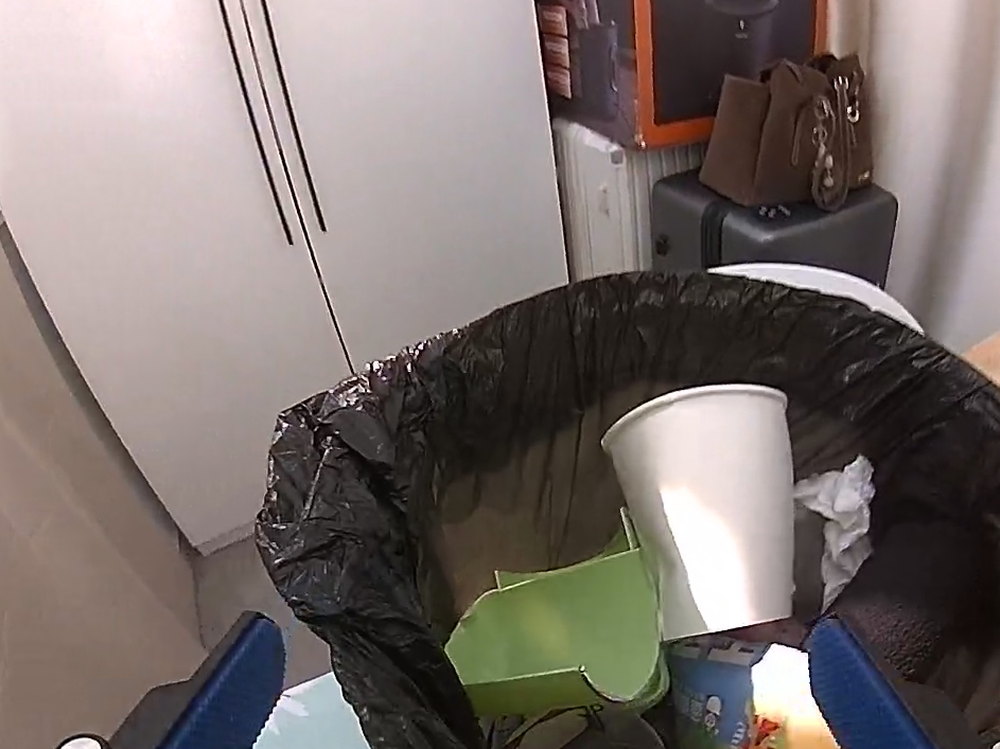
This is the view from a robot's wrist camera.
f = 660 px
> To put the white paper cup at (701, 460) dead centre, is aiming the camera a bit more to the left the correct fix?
no
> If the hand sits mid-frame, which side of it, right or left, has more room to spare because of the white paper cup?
left
